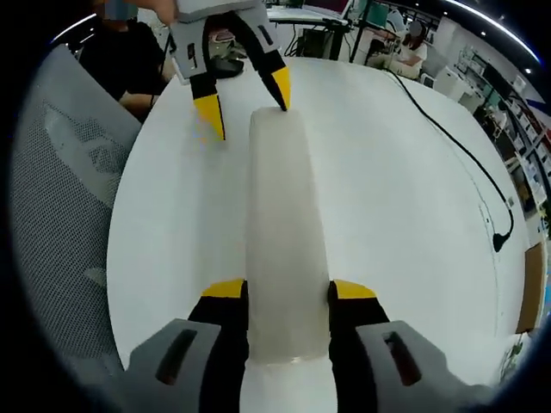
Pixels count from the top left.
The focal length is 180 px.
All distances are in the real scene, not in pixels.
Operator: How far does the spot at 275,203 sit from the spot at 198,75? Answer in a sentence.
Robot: It comes to 13.1 centimetres.
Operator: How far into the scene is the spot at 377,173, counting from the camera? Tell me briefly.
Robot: 19.4 centimetres, roughly.
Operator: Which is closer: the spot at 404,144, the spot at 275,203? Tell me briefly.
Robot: The spot at 275,203, I think.
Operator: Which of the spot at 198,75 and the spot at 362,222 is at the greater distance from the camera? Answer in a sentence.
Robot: The spot at 362,222 lies farther out.
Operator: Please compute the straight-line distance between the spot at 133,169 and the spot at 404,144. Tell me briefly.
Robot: About 39.4 centimetres.
